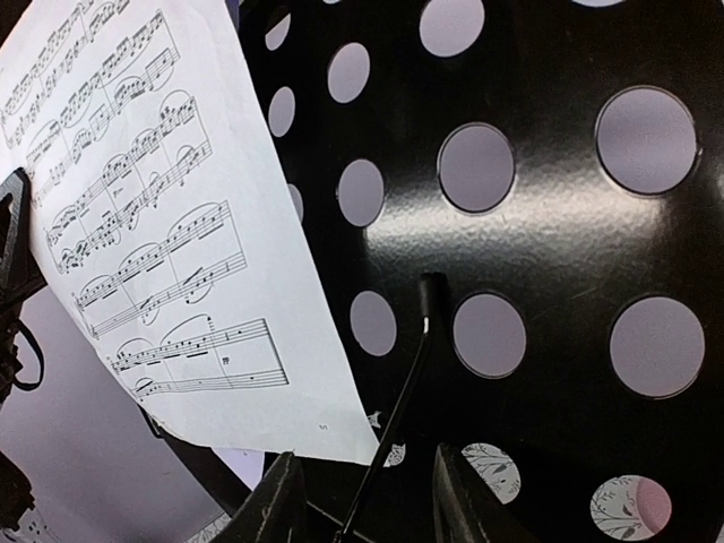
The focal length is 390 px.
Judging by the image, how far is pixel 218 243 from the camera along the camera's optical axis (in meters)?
0.138

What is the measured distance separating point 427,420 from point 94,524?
2.982 feet

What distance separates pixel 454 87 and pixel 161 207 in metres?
0.123

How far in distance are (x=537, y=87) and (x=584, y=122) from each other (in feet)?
0.046

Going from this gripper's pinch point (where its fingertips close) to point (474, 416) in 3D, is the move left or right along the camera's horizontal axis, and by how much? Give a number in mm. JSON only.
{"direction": "right", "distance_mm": 29}

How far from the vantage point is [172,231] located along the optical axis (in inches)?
5.76

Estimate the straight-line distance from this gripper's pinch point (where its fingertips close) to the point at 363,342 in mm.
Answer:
46

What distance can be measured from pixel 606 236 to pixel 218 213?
12.4cm

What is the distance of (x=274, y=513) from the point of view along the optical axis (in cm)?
6.4

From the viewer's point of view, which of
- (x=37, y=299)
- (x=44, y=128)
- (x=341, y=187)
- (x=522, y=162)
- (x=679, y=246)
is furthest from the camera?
(x=37, y=299)

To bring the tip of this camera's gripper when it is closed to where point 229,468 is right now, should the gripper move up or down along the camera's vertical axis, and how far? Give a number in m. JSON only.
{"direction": "down", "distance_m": 0.074}

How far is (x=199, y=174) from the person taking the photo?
13.3 centimetres

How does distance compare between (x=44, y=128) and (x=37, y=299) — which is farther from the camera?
(x=37, y=299)

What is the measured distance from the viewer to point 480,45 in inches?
3.28

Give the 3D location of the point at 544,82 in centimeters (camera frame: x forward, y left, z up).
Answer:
(7.3, -4.1, 4.2)

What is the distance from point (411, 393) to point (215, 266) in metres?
0.087

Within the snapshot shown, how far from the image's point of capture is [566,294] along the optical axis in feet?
0.255

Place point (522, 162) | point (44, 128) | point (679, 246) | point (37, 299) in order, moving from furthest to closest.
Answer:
point (37, 299), point (44, 128), point (522, 162), point (679, 246)

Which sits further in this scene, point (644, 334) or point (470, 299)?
point (470, 299)

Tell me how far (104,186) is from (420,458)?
18.1 cm

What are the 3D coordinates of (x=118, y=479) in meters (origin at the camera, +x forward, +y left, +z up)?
(0.623, 0.525, -0.448)

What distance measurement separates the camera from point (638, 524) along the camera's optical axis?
65mm

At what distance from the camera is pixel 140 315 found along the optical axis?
0.559ft

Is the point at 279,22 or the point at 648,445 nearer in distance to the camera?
the point at 648,445

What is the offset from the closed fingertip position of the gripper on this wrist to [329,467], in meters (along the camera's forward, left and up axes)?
(0.061, 0.017, -0.035)

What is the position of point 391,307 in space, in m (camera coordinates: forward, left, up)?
(0.117, -0.009, -0.012)

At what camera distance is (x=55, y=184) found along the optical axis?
0.549 ft
